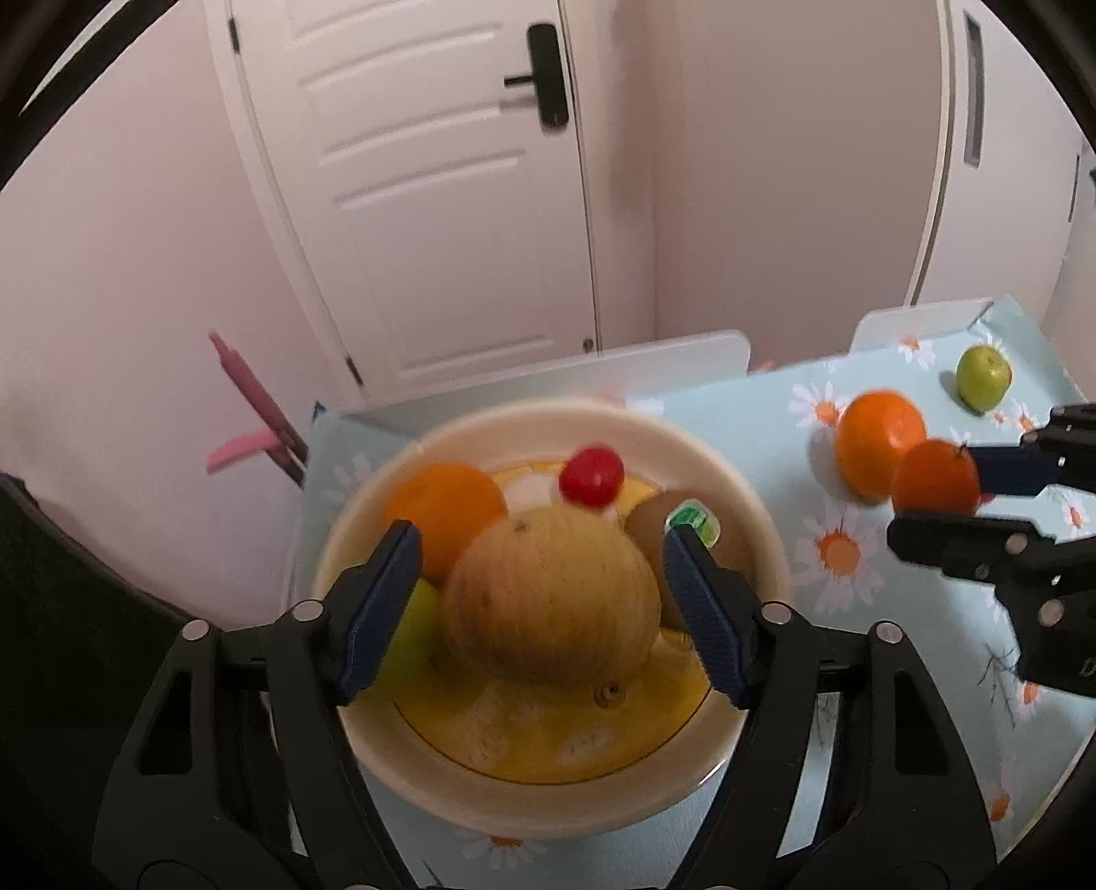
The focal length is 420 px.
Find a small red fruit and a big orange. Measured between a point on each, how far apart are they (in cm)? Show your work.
Small red fruit: at (591, 480), depth ≈ 19.1 cm
Big orange: at (881, 424), depth ≈ 16.4 cm
Offset in the image plane ≈ 15.2 cm
Depth offset = 19.1 - 16.4 = 2.7 cm
Distance = √(offset in the image plane² + depth offset²) = √(15.2² + 2.7²) = 15.4 cm
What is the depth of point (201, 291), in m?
0.584
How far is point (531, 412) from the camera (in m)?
0.220
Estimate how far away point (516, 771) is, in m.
0.120
